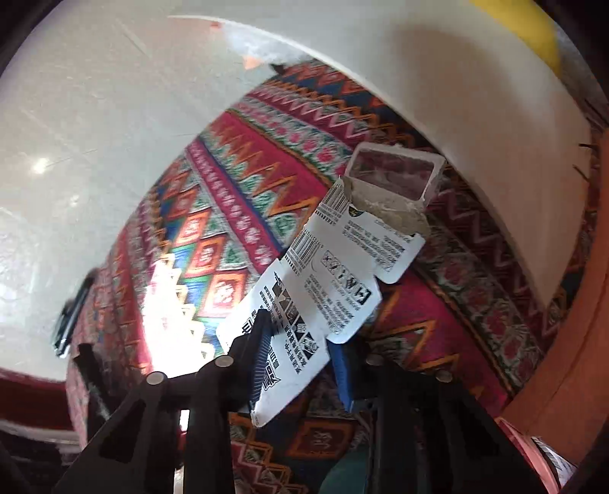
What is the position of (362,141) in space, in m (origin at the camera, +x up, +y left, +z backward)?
(0.081, -0.043, -0.143)

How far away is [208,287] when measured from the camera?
0.162 meters

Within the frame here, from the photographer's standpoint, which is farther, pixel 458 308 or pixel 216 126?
pixel 216 126

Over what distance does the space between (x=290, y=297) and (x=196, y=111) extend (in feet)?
1.100

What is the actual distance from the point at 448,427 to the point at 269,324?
9.5 centimetres

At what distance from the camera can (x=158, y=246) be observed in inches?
8.16

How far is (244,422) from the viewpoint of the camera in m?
0.120

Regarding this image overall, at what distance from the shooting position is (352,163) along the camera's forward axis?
0.451 feet

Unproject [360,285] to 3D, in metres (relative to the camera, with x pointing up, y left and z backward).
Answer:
(-0.012, -0.026, -0.097)

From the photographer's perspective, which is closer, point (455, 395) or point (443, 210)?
point (455, 395)

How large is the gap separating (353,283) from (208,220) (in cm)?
13.4

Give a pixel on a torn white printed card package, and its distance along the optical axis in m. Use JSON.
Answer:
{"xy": [324, 274], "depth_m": 0.113}

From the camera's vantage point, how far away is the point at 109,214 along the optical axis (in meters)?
0.298

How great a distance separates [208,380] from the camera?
6.6 centimetres

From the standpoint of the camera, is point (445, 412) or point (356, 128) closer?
point (445, 412)

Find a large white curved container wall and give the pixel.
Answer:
(475,125)

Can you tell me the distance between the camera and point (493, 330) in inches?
3.27

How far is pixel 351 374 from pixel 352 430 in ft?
0.191

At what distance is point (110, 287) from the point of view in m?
0.245

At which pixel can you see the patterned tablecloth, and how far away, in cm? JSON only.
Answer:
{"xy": [228, 182], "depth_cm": 18.5}
